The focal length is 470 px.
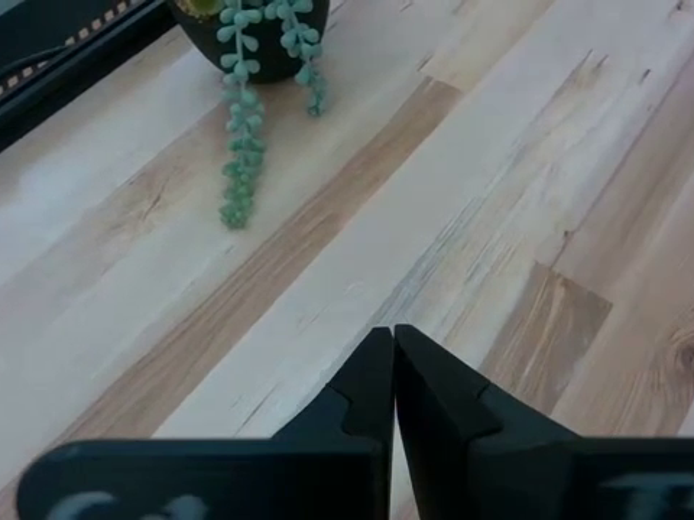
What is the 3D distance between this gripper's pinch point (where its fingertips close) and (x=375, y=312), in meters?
0.119

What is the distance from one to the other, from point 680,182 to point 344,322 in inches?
7.62

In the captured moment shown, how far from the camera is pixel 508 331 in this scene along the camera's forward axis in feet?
0.713

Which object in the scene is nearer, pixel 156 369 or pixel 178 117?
pixel 156 369

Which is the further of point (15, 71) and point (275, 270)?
point (15, 71)

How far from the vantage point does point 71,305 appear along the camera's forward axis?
248 millimetres

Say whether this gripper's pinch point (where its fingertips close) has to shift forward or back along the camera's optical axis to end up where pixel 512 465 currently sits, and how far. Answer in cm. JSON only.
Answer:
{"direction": "back", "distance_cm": 6.2}

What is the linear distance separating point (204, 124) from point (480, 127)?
17.5 centimetres

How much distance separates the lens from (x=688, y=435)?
194 millimetres

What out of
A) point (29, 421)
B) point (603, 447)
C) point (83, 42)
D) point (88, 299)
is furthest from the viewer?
point (83, 42)

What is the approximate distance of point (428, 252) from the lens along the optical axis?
0.242 meters

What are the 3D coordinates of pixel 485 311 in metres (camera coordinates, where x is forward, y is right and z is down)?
(0.223, 0.066, 0.025)

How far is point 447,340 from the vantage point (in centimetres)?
21.8

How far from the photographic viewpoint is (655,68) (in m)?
0.291

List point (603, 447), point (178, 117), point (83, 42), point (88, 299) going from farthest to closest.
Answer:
1. point (83, 42)
2. point (178, 117)
3. point (88, 299)
4. point (603, 447)

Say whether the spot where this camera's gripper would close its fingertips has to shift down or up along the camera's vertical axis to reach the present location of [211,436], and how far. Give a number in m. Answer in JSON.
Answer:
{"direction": "down", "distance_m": 0.059}

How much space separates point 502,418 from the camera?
63 millimetres

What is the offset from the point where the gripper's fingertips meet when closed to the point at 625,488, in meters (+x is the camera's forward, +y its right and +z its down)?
(-0.073, 0.012, -0.002)

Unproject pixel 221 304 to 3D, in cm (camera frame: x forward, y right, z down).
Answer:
(23.9, -6.4, 2.3)

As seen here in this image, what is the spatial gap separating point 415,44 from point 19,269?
287 millimetres

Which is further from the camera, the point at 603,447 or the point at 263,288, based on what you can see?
the point at 263,288

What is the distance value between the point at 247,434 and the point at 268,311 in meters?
0.059

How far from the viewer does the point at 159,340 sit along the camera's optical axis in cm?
23.3

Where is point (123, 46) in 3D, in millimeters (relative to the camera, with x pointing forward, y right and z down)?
(347, -166, -158)

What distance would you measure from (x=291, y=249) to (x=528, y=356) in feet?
0.423

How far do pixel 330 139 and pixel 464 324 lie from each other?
0.140 metres

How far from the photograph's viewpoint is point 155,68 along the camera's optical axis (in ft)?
1.111
